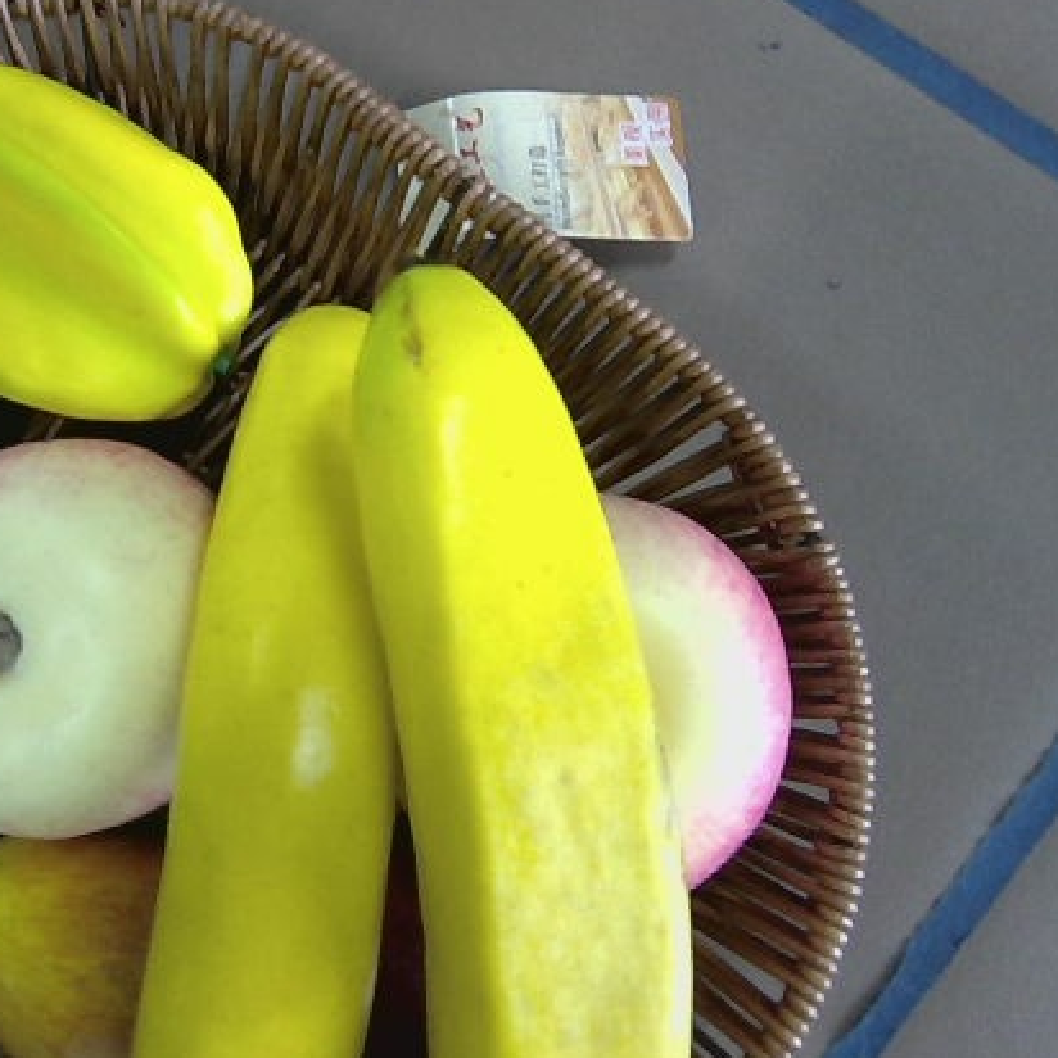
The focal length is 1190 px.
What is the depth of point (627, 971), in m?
0.155
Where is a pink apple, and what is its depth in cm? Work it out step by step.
Position in the image: (712, 638)
Edges: (680, 514), (751, 833)
Apparent size = sqrt((751 - 680)^2 + (833 - 514)^2) = 327 px
True size ≈ 5.9 cm
Depth = focal length * true size / apparent size = 1190 * 5.9 / 327 = 21.5 cm
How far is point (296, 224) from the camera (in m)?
0.290
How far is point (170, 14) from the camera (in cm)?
27.2
